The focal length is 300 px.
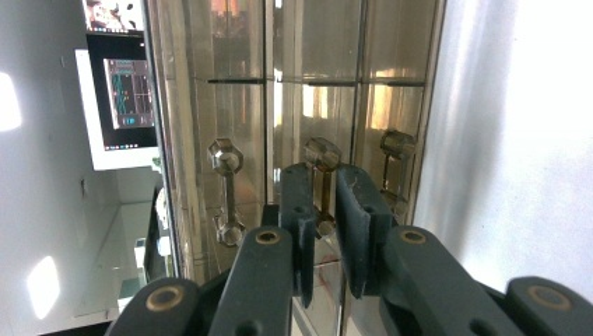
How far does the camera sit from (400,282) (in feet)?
0.202

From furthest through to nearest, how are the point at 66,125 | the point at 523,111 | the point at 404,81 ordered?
the point at 66,125 → the point at 404,81 → the point at 523,111

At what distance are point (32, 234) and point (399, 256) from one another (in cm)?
322.9

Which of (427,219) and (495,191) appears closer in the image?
(495,191)

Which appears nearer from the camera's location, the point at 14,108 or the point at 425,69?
the point at 425,69

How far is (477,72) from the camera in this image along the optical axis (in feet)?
0.356

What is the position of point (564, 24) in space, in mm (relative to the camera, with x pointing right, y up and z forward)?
(75, 40, 84)

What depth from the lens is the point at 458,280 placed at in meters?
0.056

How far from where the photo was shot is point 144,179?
3161 mm

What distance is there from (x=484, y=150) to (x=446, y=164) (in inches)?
0.69

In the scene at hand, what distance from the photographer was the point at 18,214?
7.607 ft

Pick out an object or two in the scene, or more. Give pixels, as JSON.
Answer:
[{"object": "small latch", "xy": [322, 174]}]

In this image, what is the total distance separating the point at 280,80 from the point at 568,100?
82mm

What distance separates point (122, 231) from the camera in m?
2.994

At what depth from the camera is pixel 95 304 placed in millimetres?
2861

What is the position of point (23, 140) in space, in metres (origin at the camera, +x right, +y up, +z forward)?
(-2.120, 0.214, 2.334)

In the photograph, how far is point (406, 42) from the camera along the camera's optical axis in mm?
117

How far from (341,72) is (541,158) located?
67 millimetres
